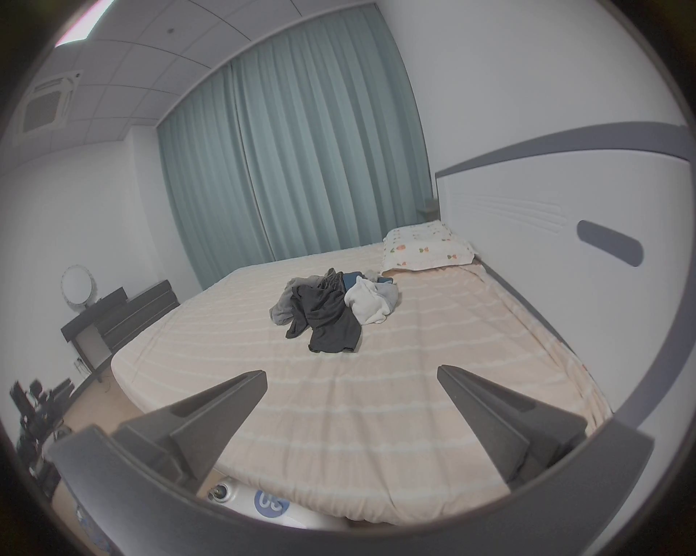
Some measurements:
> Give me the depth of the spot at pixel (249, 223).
I'd say 1879 mm.
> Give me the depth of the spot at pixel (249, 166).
I'd say 1618 mm.
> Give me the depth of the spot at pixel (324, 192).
I'd say 1612 mm.
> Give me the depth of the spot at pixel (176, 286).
I'd say 2136 mm.
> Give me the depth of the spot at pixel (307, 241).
I'd say 1844 mm.
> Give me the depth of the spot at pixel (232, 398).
I'd say 63 mm.
